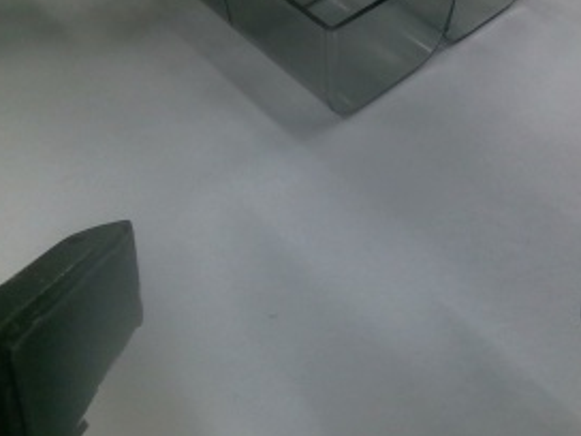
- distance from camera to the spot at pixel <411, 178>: 6.2 inches.
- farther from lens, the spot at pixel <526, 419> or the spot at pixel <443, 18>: The spot at pixel <443, 18>.
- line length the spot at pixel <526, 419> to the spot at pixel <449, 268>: 1.8 inches.
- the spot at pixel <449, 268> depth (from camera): 5.6 inches.
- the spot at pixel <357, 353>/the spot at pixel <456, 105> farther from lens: The spot at pixel <456, 105>.
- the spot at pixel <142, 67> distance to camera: 7.7 inches.
